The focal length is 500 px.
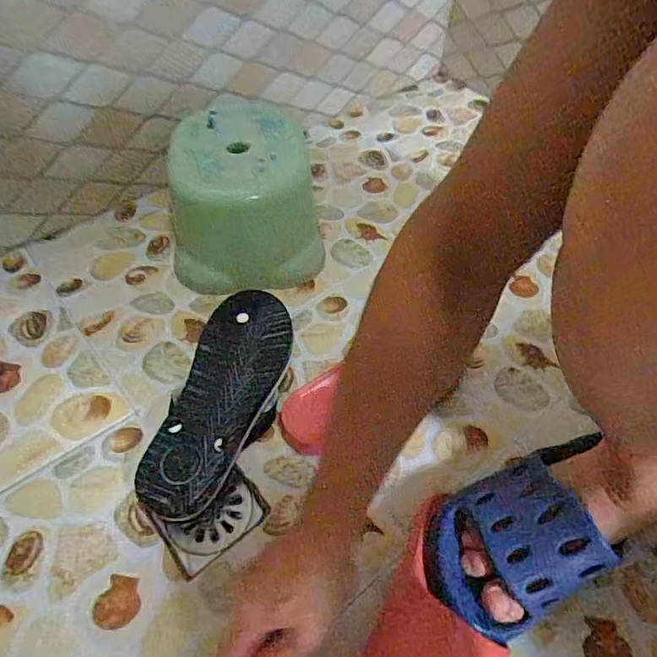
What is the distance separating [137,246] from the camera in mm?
731

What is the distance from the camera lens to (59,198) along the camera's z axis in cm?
72.2

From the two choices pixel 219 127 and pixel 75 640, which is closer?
pixel 75 640

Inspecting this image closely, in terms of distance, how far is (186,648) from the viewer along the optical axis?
417 mm

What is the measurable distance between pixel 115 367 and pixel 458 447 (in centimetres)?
40.9

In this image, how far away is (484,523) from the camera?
1.430 feet

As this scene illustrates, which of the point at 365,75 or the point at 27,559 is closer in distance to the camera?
the point at 27,559

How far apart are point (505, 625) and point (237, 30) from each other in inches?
31.62

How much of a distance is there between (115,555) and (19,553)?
0.090 metres

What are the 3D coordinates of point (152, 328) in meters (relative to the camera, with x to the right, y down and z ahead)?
(-0.222, 0.001, 0.631)

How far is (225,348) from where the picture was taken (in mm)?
567

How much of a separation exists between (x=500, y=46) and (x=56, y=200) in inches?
33.12

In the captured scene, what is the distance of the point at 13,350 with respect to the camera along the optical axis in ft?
2.001

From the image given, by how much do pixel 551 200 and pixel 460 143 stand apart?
2.292 ft

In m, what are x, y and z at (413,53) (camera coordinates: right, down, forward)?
(0.167, -0.542, 0.986)

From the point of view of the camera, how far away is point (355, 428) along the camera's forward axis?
369mm

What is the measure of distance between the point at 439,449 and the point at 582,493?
0.476 feet

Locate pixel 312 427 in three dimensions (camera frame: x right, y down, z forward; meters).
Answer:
(-0.018, 0.106, 0.532)

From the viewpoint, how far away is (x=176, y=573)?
18.11 inches

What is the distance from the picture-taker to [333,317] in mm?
650

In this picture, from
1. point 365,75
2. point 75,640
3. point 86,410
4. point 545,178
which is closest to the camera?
point 545,178

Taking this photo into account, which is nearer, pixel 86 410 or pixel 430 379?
pixel 430 379

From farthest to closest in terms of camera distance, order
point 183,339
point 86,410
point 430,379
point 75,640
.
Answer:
point 183,339 → point 86,410 → point 75,640 → point 430,379
